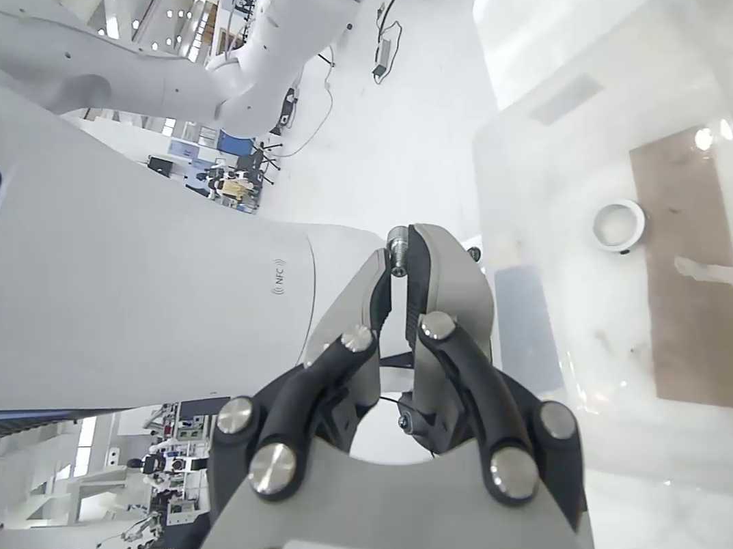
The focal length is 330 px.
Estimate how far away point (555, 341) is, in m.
0.328
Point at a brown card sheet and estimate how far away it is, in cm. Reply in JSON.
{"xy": [690, 327], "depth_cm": 24.1}
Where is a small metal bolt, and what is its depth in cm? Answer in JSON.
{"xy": [397, 242], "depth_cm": 12.8}
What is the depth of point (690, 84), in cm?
26.6
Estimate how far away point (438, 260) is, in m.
0.108
